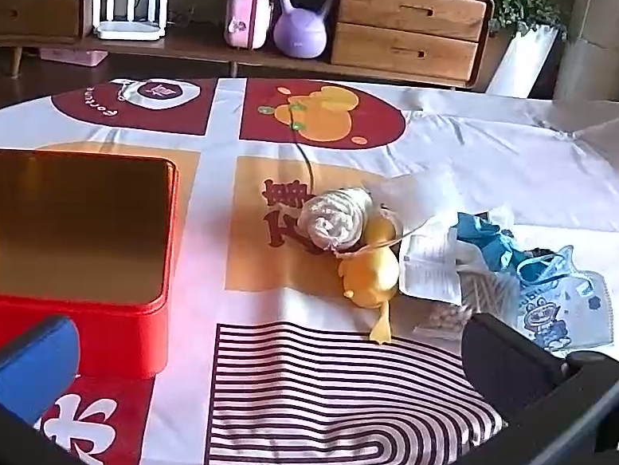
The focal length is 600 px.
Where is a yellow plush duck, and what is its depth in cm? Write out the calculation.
Pixel: (372, 273)
Endpoints: (339, 273), (398, 281)
Span in the image = √((398 − 339)² + (281 − 273)²) = 60 px
True span ≈ 4.7 cm
Distance = focal length × true span / span in the image = 600 × 4.7 / 60 = 47.0 cm
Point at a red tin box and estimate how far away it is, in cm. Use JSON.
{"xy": [27, 237], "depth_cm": 47.9}
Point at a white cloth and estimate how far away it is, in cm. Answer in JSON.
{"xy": [589, 175], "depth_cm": 70.9}
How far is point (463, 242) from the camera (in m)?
0.491
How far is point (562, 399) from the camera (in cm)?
8.2
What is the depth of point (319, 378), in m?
0.379
